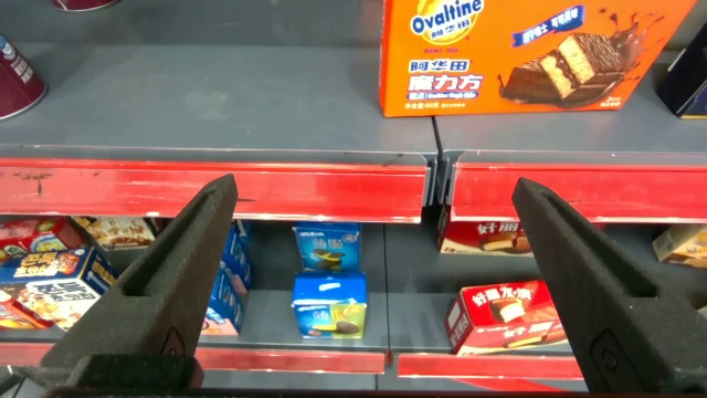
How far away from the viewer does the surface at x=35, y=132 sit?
255 millimetres.
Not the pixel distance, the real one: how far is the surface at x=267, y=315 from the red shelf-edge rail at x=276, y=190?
399 millimetres.
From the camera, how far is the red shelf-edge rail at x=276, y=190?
242 millimetres.
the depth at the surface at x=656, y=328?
70 millimetres.
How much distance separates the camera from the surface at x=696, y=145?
236 millimetres.
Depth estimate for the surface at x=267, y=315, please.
580 millimetres.
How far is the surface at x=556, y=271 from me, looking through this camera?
100 millimetres.
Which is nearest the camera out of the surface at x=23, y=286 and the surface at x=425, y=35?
The surface at x=425, y=35.
